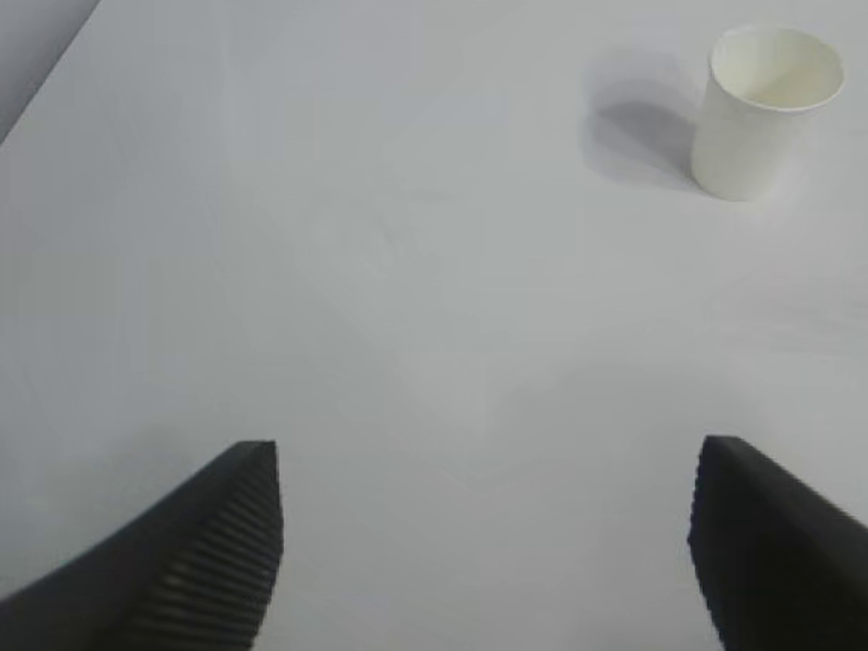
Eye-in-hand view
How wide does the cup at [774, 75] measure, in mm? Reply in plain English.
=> For the cup at [774, 75], the width is 60 mm.
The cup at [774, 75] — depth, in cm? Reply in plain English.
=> Seen from the camera, the cup at [774, 75] lies at a depth of 46.2 cm.
